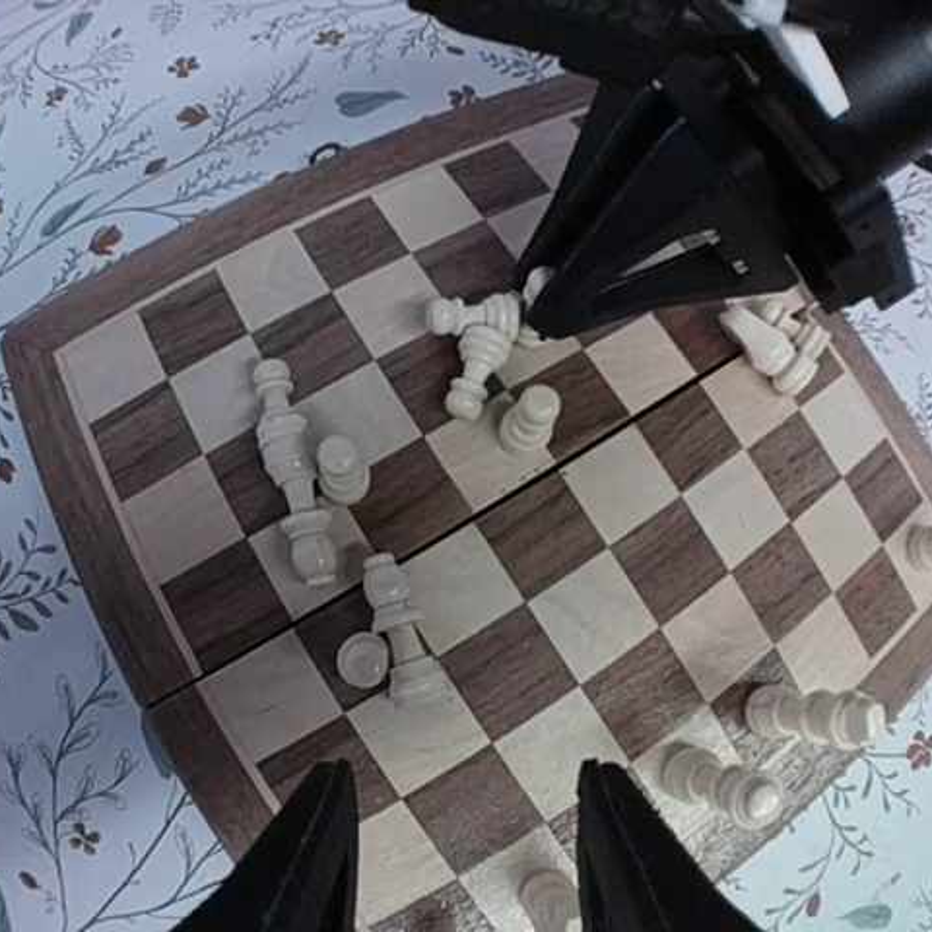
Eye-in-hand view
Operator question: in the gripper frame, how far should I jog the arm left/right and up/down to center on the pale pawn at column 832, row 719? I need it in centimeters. In the gripper's own frame, pointing the fingers straight at the pale pawn at column 832, row 719 calls for a shift of 9.4 centimeters to the right and 3.7 centimeters down.
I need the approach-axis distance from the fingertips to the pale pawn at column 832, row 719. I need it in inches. Something like 1.6 inches.
